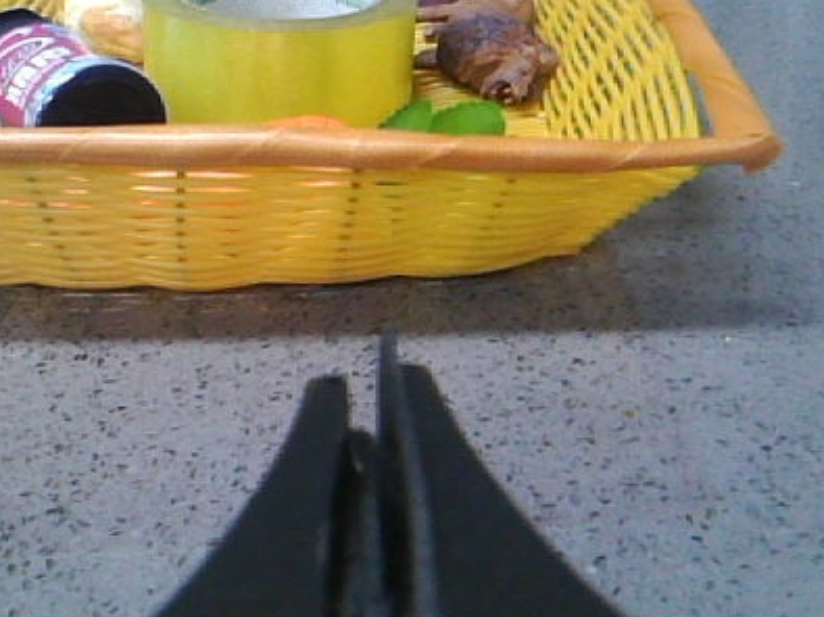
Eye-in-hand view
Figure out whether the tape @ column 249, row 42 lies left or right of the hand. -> left
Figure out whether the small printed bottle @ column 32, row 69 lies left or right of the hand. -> left
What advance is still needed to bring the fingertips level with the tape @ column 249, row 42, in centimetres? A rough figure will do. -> 26 cm
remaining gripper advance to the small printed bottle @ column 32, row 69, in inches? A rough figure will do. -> 9 in
